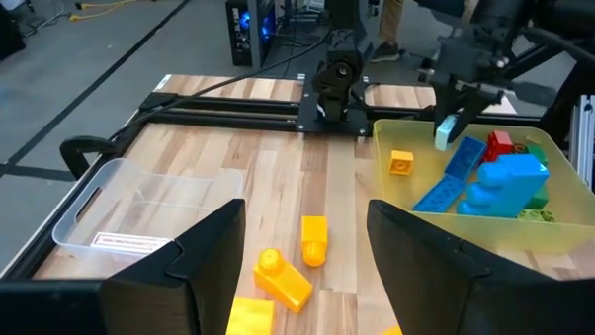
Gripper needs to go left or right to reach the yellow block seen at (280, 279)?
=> left
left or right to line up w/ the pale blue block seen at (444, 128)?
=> right
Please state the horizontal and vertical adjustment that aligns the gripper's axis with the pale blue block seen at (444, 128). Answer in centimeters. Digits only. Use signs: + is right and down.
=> [21.0, 5.2]
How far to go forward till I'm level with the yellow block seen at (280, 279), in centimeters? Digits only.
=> 18.9
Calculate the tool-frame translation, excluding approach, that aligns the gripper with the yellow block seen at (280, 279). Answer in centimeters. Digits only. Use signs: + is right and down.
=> [-1.1, 18.7]
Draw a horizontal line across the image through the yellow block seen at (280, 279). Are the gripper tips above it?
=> yes
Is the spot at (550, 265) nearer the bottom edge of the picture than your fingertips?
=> yes
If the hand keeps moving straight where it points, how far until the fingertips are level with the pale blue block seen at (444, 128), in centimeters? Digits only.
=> 32.5
